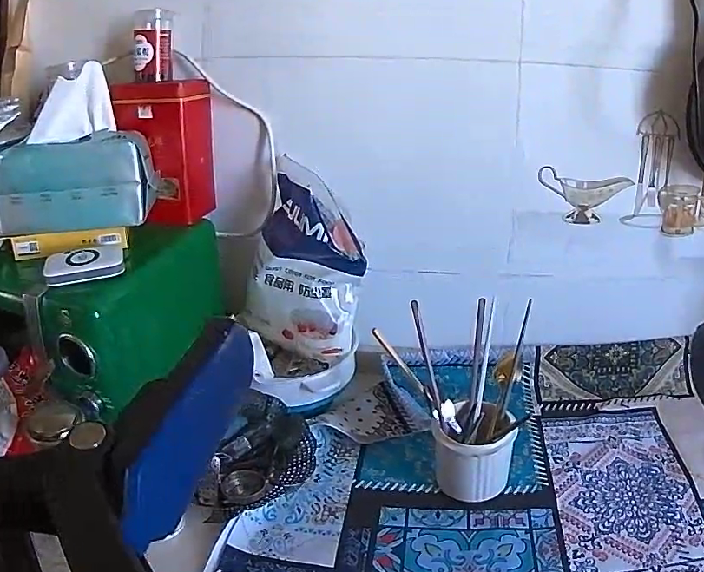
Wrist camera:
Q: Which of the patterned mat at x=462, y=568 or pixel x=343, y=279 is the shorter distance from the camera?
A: The patterned mat at x=462, y=568 is closest.
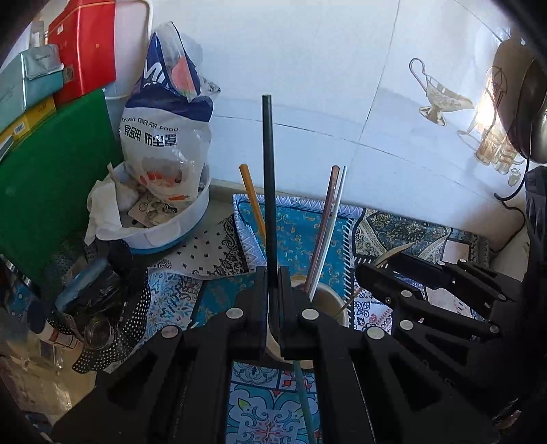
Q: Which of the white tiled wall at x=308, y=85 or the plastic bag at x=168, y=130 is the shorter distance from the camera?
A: The plastic bag is closest.
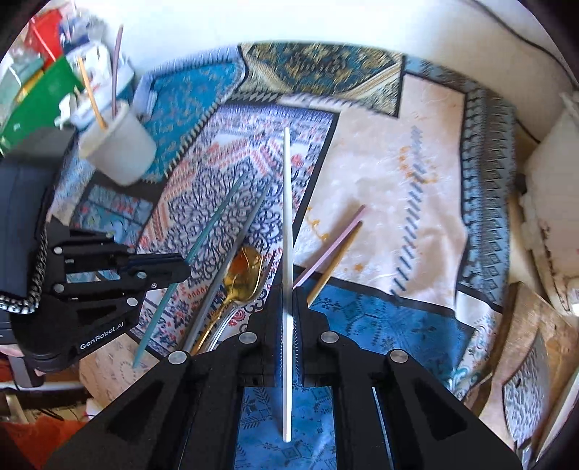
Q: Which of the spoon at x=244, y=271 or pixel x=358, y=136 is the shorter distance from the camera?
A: The spoon at x=244, y=271 is closest.
